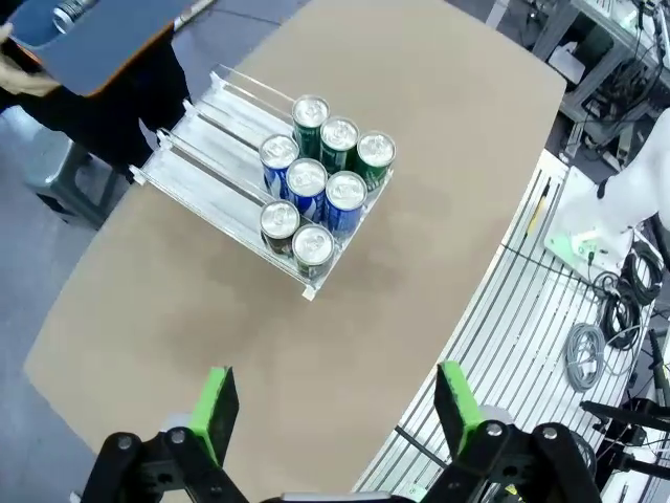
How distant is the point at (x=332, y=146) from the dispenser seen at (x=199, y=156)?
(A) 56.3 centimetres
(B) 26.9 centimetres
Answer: (B) 26.9 centimetres
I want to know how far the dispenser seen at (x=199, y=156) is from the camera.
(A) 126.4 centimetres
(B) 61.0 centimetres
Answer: (B) 61.0 centimetres
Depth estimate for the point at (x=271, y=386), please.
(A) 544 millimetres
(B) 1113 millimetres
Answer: (A) 544 millimetres
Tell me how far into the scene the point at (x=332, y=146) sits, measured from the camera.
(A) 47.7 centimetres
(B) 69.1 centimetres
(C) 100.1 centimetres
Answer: (A) 47.7 centimetres
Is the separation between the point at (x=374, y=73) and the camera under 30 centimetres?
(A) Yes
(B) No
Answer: (B) No
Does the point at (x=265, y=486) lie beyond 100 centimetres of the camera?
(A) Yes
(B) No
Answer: (B) No
